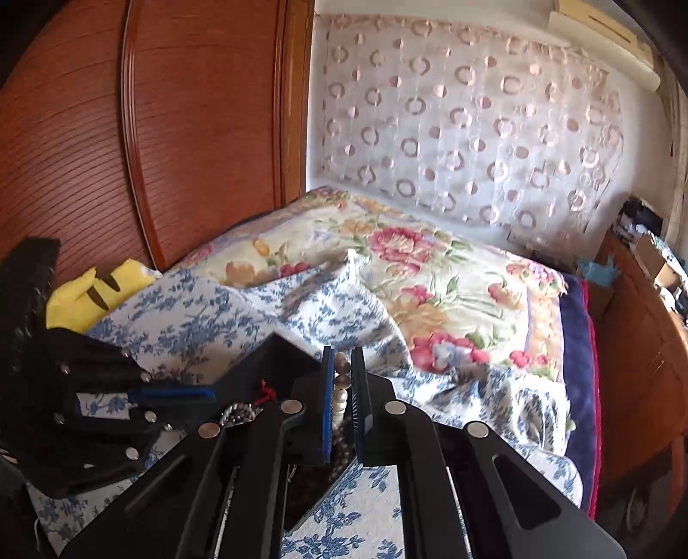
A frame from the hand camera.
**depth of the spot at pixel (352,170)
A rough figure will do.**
79 inches

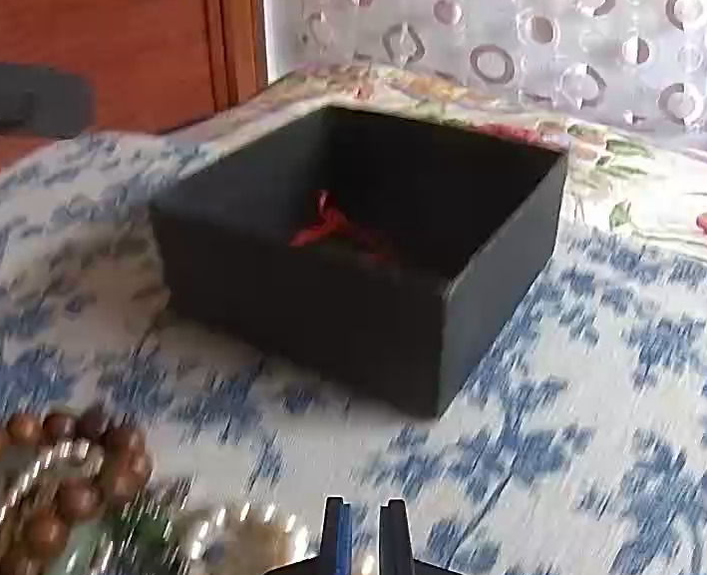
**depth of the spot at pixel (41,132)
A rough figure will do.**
6 inches

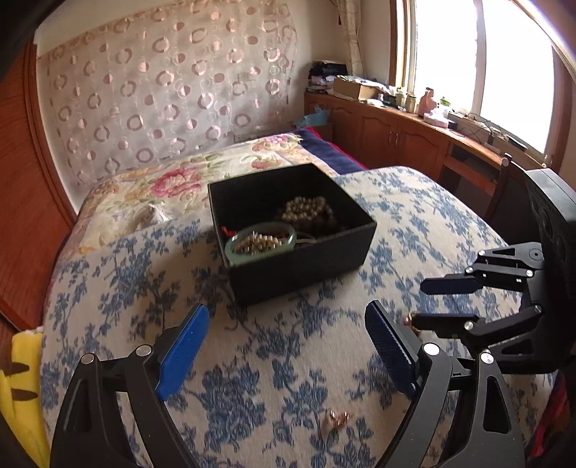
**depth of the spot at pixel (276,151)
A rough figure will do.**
46 inches

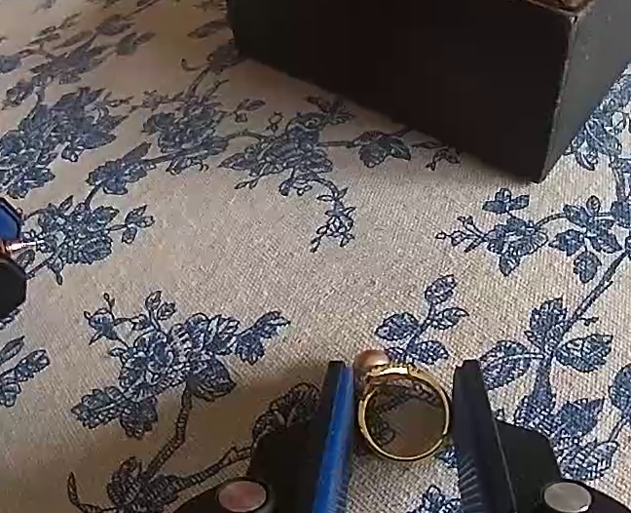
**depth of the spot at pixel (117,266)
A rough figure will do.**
6 inches

